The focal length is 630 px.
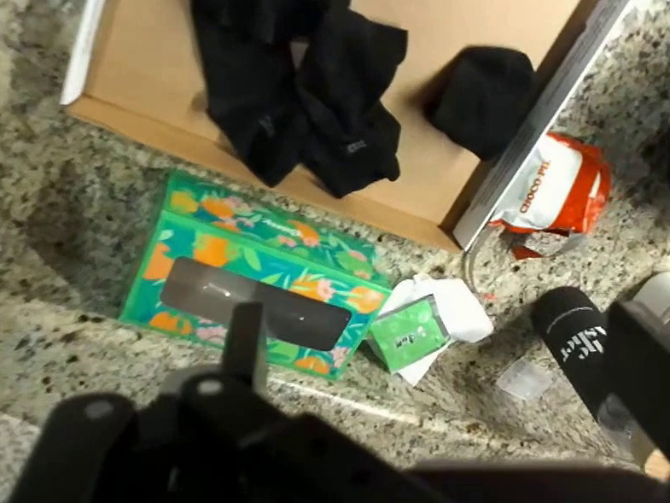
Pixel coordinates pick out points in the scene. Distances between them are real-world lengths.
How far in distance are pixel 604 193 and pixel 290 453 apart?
0.603 meters

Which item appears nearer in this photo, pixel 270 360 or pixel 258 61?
pixel 258 61

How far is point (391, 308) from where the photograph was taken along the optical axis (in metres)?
0.689

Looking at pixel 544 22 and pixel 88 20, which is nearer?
pixel 88 20

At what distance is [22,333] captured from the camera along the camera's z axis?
0.531 m

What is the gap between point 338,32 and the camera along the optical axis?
515 millimetres

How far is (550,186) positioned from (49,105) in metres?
0.472

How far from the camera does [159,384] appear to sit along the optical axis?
1.915 ft

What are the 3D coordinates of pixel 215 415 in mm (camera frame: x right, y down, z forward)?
(-21, 28, 107)

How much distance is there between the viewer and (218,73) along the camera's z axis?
550 millimetres

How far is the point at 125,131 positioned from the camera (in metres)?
0.536

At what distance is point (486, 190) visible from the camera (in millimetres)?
644

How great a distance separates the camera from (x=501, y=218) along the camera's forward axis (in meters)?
0.658

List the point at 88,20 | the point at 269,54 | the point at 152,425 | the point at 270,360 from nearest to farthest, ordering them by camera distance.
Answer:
the point at 152,425 < the point at 88,20 < the point at 269,54 < the point at 270,360

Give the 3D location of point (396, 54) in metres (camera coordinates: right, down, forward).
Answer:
(0.052, -0.169, 0.541)

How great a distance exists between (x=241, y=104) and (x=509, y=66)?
24.7 cm

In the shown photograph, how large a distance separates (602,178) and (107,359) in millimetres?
500

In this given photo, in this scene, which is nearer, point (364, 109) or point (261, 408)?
point (261, 408)

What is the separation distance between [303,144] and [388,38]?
11.9 cm

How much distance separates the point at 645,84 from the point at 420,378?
1.295ft

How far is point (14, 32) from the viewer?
1.699 feet

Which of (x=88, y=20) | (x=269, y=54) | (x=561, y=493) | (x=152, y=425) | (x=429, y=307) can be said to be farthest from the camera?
(x=429, y=307)

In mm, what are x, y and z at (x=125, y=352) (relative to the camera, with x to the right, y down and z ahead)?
(-189, 91, 558)
